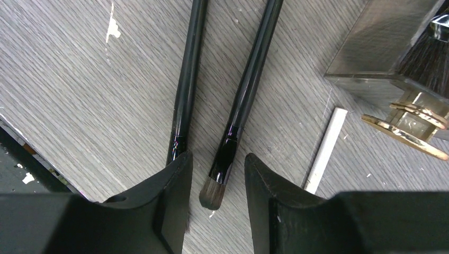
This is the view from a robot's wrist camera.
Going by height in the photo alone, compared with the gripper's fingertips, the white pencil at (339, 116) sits higher.
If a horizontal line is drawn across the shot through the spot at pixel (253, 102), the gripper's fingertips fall below it.
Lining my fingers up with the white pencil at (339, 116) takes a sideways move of 0.079 meters to the right.
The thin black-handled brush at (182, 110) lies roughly 0.037 meters from the fingertips.
